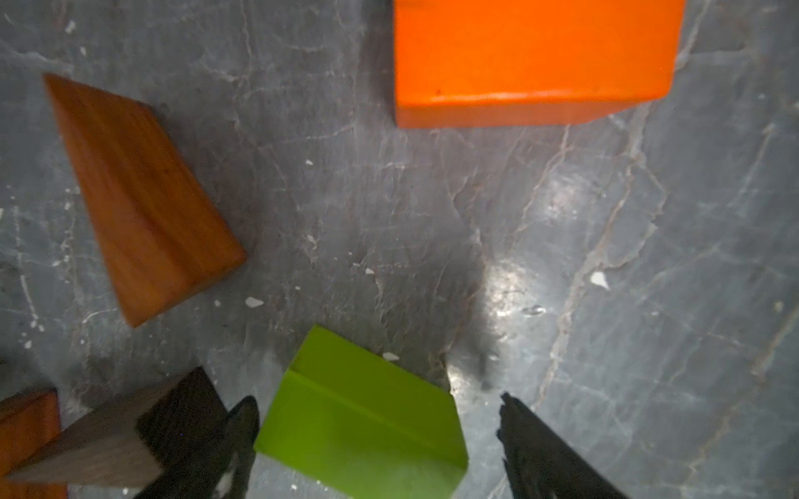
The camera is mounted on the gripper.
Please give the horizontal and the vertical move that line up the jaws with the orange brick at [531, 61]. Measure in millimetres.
right by 33 millimetres / up by 95 millimetres
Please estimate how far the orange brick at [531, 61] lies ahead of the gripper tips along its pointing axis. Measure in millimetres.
approx. 13 millimetres
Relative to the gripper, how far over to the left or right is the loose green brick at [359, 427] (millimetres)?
left by 8 millimetres
